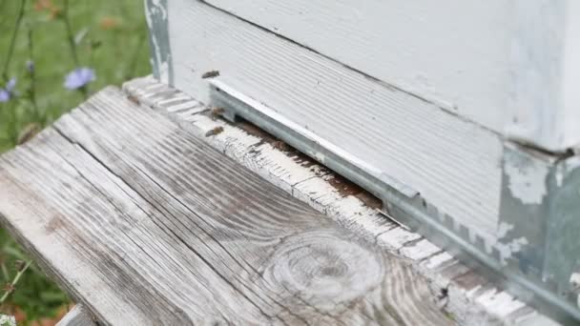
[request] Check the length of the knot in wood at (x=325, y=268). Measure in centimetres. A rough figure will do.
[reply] 7
